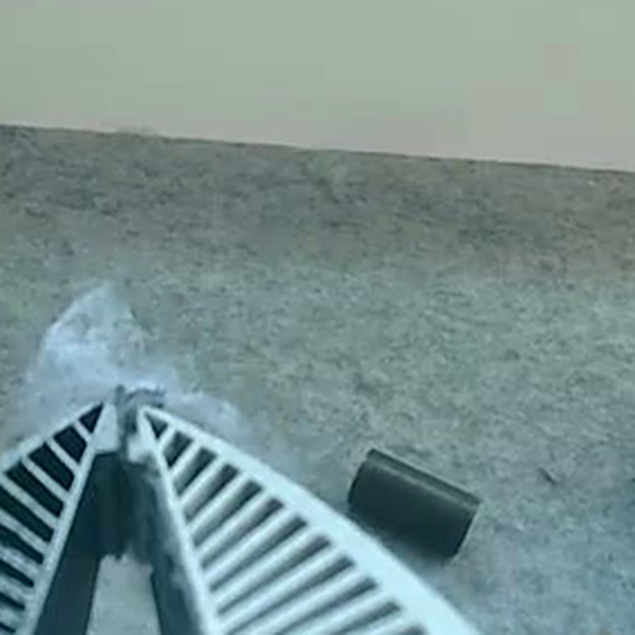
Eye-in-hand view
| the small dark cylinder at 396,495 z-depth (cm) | 29 |
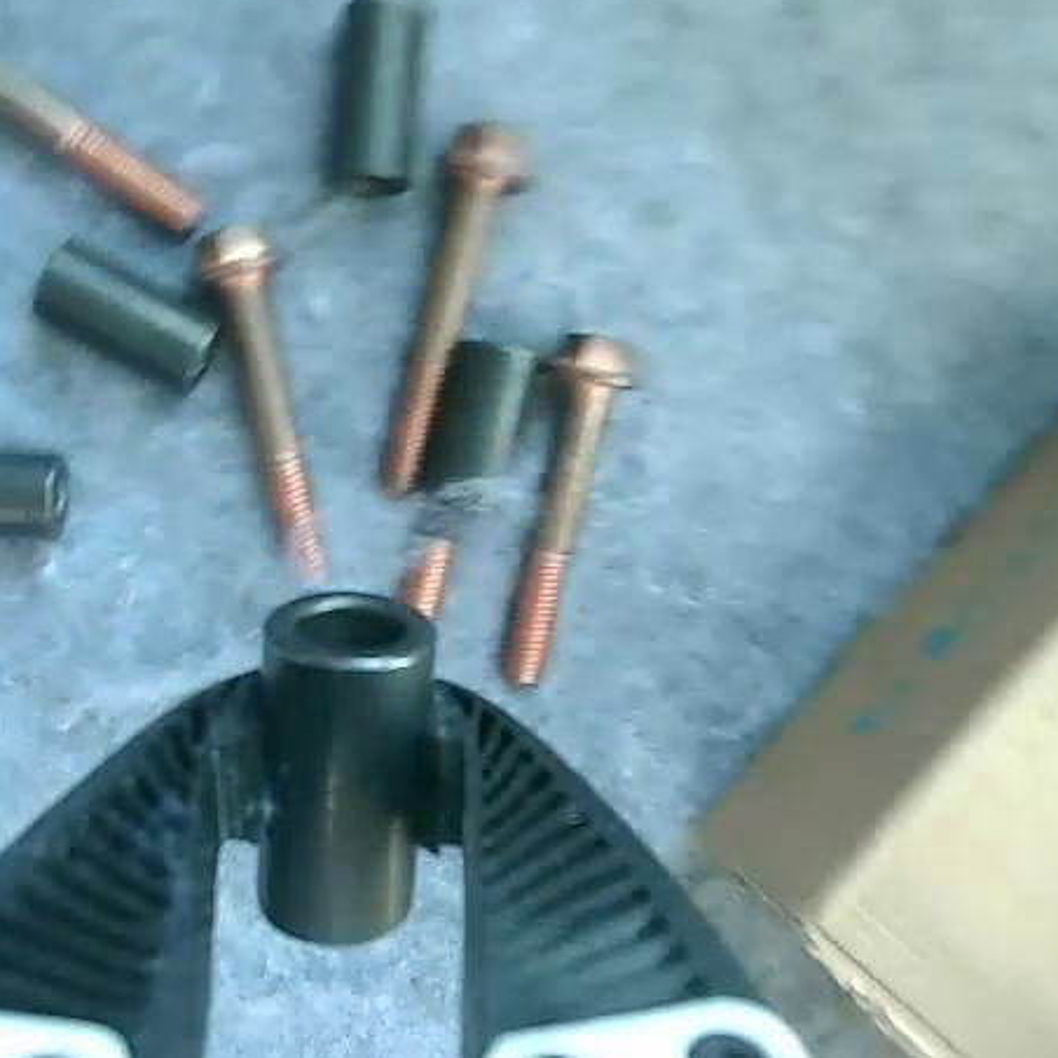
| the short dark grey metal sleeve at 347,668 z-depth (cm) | 12 |
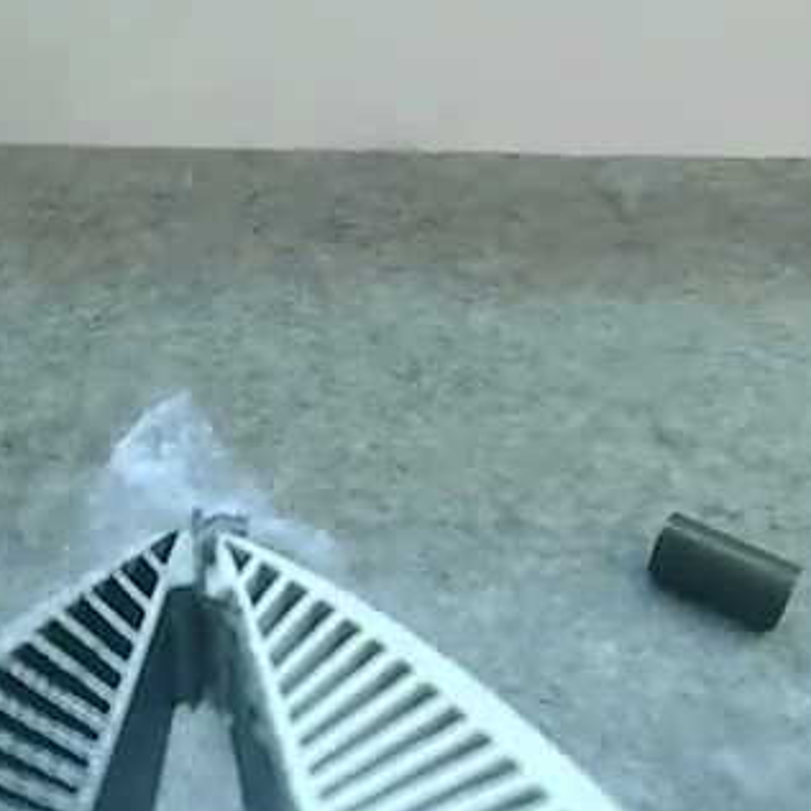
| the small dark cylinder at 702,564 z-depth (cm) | 30 |
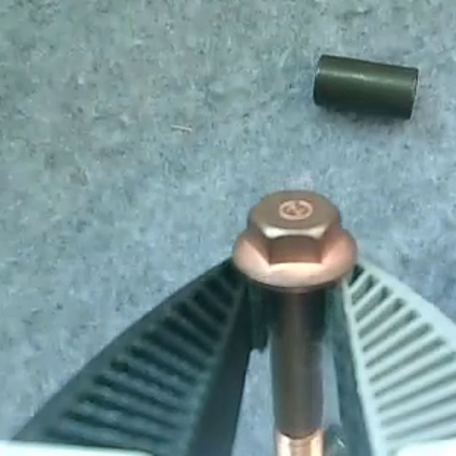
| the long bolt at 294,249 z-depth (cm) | 11 |
